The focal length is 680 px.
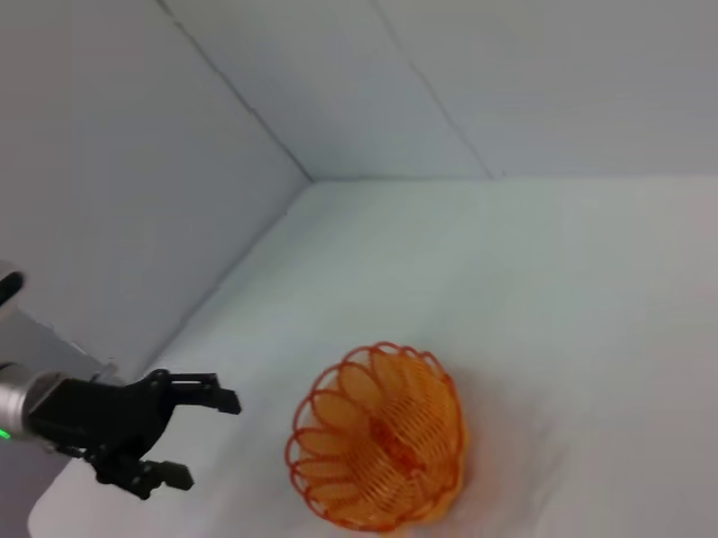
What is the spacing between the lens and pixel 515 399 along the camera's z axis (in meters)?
0.485

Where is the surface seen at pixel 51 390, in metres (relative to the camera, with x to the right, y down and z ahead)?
(-0.233, 0.089, 0.507)

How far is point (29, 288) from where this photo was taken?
86.9cm

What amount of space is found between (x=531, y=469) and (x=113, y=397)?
29.8cm

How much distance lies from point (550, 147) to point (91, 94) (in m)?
0.597

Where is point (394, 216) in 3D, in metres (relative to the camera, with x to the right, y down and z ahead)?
(0.033, -0.063, 0.795)

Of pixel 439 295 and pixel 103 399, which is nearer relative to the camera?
pixel 103 399

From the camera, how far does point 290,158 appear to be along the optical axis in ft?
3.412

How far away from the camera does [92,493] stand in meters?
0.792

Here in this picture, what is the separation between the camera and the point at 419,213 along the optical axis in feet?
2.507

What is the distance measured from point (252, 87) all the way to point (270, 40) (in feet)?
0.480

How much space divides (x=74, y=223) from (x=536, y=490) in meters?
0.699

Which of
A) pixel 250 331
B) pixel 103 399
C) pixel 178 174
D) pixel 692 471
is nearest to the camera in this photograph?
pixel 692 471

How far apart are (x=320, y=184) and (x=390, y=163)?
0.211 metres

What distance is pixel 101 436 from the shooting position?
1.570ft

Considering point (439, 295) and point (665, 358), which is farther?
point (439, 295)

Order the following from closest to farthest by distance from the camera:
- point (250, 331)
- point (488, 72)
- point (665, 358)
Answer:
point (665, 358) < point (488, 72) < point (250, 331)

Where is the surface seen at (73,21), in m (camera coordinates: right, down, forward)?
(-0.367, -0.313, 0.861)

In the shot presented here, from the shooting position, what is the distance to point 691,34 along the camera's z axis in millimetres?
426

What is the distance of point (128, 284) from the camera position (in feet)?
3.061

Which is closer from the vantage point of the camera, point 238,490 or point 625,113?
point 625,113

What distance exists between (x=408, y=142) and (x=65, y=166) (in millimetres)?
445

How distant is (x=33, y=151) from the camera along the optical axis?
2.799 feet
